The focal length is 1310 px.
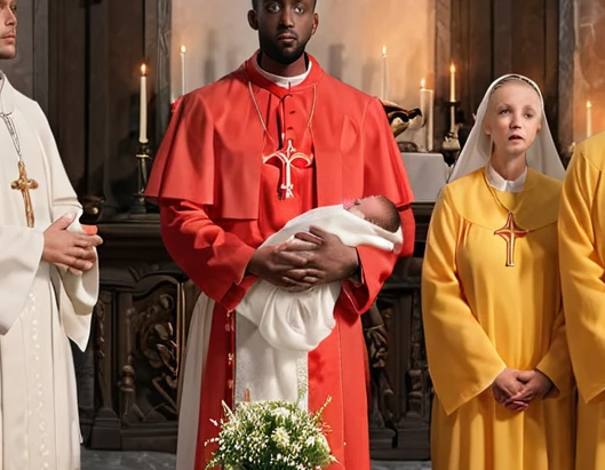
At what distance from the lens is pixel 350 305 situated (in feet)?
13.6

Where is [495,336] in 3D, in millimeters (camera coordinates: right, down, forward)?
(624, 327, 4248)

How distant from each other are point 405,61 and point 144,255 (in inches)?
80.5

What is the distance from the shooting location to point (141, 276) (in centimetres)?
709

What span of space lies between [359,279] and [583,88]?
13.3ft

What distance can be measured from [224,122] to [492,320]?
108 cm

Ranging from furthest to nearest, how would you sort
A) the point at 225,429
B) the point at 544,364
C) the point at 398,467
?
1. the point at 398,467
2. the point at 544,364
3. the point at 225,429

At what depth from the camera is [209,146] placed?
4.23 metres

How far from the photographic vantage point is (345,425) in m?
4.16

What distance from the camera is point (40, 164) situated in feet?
14.2

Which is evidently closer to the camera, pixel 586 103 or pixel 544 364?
pixel 544 364

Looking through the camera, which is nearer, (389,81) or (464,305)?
(464,305)

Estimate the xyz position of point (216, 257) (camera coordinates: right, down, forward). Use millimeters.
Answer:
(-261, 69, 3995)

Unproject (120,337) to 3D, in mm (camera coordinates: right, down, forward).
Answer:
(-980, 552, 7104)

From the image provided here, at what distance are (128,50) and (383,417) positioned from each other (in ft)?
8.88

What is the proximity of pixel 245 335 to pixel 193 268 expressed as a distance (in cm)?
26

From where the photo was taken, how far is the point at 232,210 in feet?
13.7

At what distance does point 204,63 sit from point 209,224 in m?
3.96

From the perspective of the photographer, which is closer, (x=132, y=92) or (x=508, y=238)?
(x=508, y=238)

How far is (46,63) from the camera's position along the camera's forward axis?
788cm

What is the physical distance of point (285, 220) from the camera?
4187mm

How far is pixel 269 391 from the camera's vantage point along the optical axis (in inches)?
160

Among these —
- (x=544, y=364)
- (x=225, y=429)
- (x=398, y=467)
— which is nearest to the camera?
(x=225, y=429)
